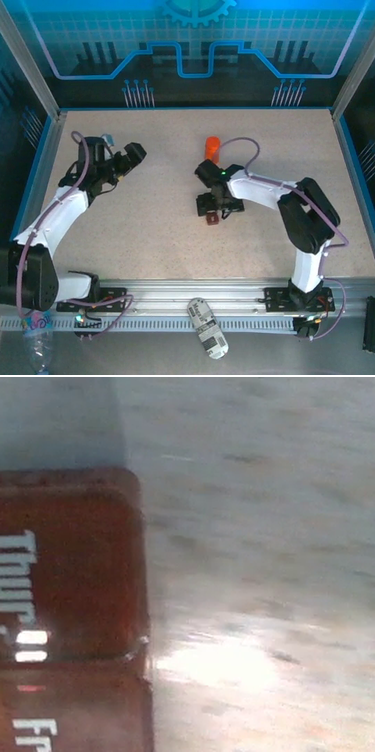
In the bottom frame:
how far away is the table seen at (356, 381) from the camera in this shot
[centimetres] 9.2 cm.
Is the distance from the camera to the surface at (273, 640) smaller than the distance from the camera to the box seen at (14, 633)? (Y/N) N.
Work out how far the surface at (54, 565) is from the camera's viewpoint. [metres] 0.080 m.
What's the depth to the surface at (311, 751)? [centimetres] 12.1 cm.
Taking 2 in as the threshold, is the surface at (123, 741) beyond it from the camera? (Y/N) Y.
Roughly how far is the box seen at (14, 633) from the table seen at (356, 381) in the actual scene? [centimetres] 7.0 cm.
